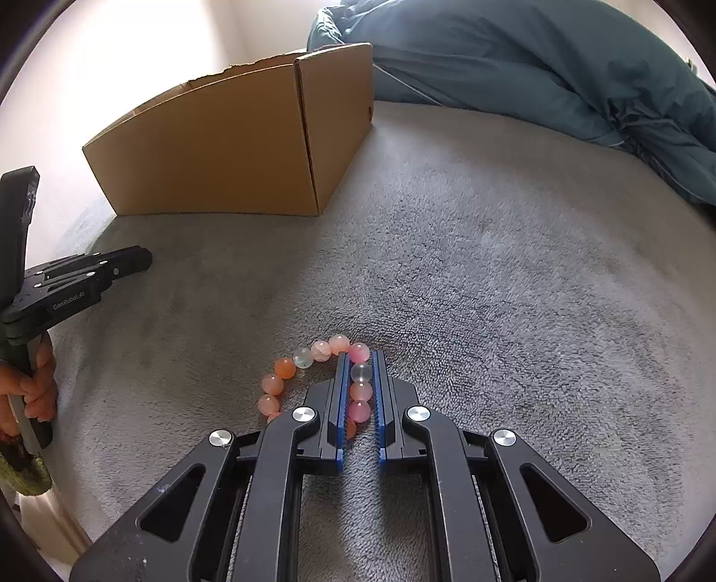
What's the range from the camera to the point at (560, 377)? 10.4 cm
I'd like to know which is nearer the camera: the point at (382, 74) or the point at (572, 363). the point at (572, 363)
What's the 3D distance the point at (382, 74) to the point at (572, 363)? 45.7 cm
